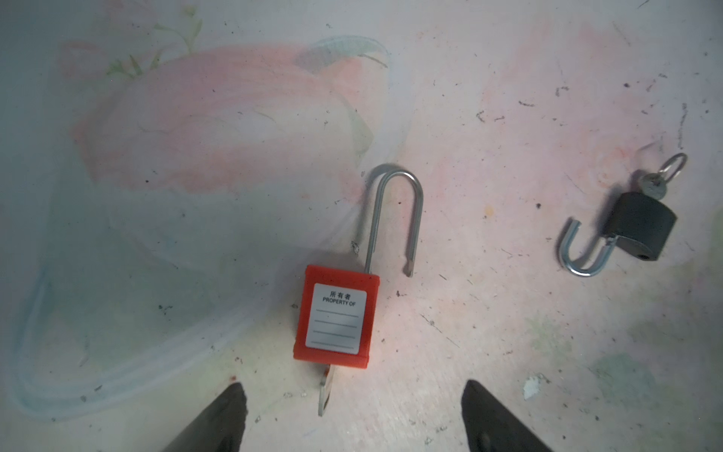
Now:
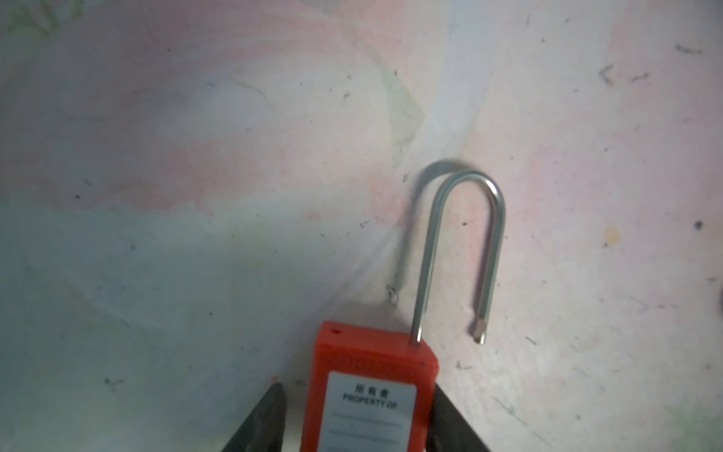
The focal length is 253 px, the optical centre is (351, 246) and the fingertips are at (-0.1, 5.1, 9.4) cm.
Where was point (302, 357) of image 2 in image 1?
[296, 287]
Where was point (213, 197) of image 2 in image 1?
[239, 183]
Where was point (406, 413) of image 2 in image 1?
[361, 308]
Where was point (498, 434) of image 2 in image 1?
[424, 339]
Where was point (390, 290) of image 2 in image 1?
[353, 244]
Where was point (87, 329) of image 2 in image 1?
[148, 270]
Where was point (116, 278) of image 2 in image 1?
[171, 235]
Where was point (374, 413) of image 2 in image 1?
[341, 309]
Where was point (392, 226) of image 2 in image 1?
[354, 203]
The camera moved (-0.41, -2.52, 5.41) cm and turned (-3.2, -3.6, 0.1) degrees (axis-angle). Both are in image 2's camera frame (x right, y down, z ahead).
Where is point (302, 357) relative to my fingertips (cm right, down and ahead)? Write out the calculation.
In image 1: (296, 287)
Lens distortion: small
Corrected for the turn = (296, 287) rotated by (3.2, 3.6, -0.1) degrees = (313, 272)
Disparity in y = 272 - 357 = -85 px
Pixels from centre = 272 - 246 = 26 px
Depth = (focal length * move down - pixels from centre * move ahead) / disparity = (253 * (-2.52) - 26 * 5.41) / (-85) = (-637.56 - 140.66) / (-85) = -778.22 / (-85) = 9.2 cm
Right of the camera: about -1.8 cm
Down from the camera: about 3.7 cm
Offset = (right, down, depth) - fingertips = (-1.8, 3.7, 9.2) - (-0.1, 5.1, 9.4) = (-1.7, -1.4, -0.2) cm
Between the fingers? maybe
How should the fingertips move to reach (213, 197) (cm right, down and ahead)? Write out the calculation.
In image 1: (239, 183)
Lens distortion: small
Corrected for the turn = (239, 183) rotated by (3.2, 3.6, -0.1) degrees = (256, 170)
Disparity in x = 256 - 213 = 43 px
Pixels from centre = 256 - 351 = -95 px
Depth = (focal length * move right - pixels from centre * move ahead) / disparity = (253 * (-0.41) - (-95) * 5.41) / 43 = (-103.73 - (-513.95)) / 43 = 410.22 / 43 = 9.5 cm
Right of the camera = (x - centre x) * depth / focal length = (213 - 351) * 9.5 / 253 = -5.2 cm
Down from the camera = (y - centre y) * depth / focal length = (197 - 246) * 9.5 / 253 = -1.8 cm
Offset = (right, down, depth) - fingertips = (-5.2, -1.8, 9.5) - (-0.1, 5.1, 9.4) = (-5.1, -6.9, 0.1) cm
Between the fingers? no
